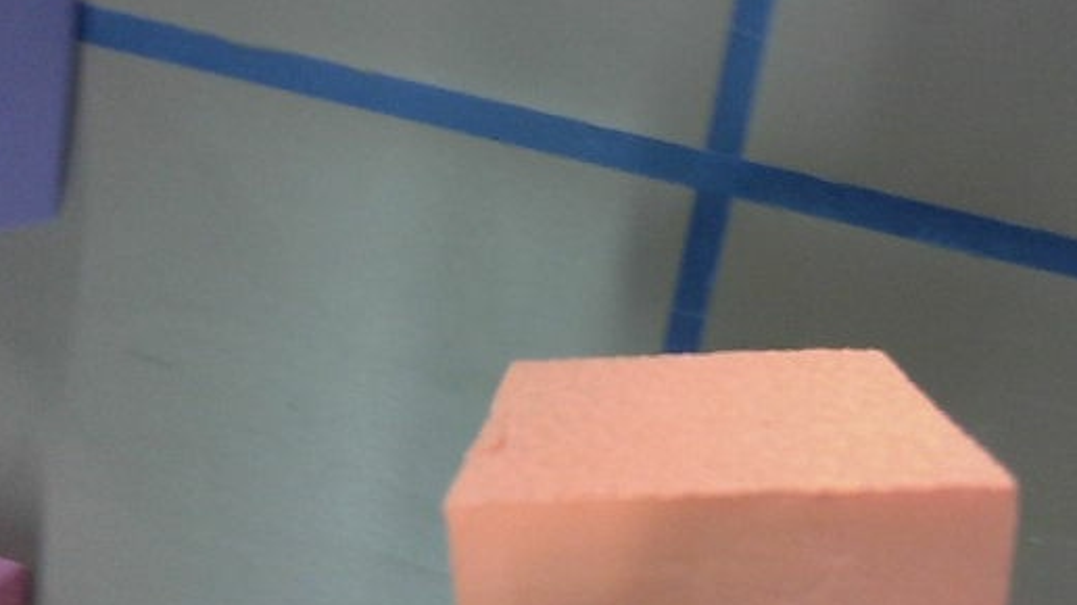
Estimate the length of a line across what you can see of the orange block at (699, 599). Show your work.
Actual size: about 6.2 cm
Edges: (458, 599), (1004, 599)
Size in the image = 1004 - 458 = 546 px
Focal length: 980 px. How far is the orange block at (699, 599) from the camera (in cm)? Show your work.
Depth = focal length * actual size / size in the image = 980 * 6.2 / 546 = 11.1 cm
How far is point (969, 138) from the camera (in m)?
0.241
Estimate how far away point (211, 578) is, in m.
0.276
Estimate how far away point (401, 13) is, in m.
0.243
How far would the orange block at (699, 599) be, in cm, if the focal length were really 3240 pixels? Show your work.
Depth = focal length * actual size / size in the image = 3240 * 6.2 / 546 = 36.8 cm
